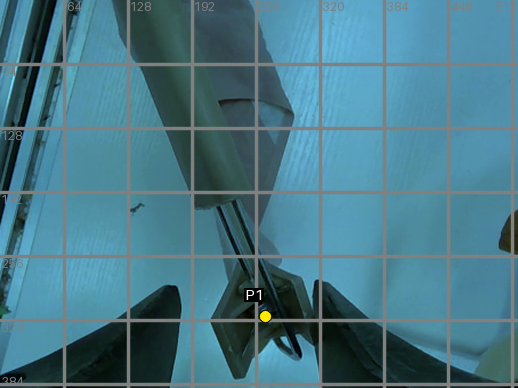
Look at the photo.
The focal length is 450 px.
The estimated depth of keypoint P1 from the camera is 5.6 inches.
